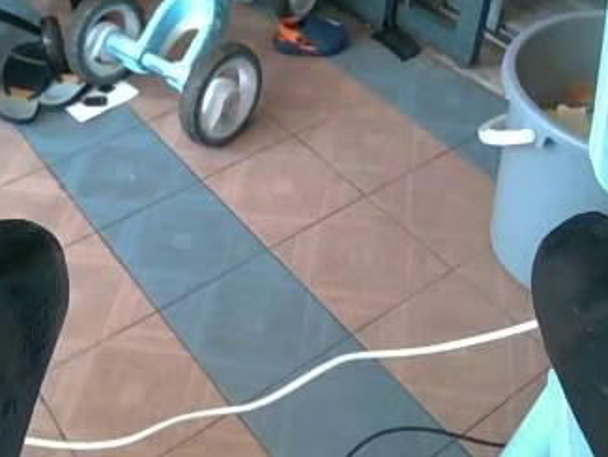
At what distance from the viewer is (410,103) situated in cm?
135.5

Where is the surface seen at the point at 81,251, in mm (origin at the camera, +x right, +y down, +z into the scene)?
(-330, 34, 1110)

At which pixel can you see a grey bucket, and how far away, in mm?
(550, 128), 862 mm

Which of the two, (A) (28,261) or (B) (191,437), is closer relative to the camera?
(A) (28,261)

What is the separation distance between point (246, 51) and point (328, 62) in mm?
261

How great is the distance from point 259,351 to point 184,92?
0.431m

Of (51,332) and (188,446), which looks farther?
(188,446)

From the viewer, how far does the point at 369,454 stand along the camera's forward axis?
0.913m

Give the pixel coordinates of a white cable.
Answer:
(275, 398)

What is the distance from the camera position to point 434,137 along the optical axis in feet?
4.254

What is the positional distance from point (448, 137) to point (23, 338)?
4.119 ft

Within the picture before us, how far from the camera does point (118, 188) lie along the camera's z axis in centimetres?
120.1

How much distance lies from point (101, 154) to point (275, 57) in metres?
0.399

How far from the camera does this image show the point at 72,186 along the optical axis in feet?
3.944

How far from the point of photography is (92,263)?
109.6 centimetres

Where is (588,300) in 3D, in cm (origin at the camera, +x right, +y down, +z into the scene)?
(3.2, 0.8, 8.9)

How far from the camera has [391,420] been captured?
0.942 meters

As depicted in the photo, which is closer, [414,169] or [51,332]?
[51,332]

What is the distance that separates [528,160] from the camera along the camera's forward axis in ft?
3.104
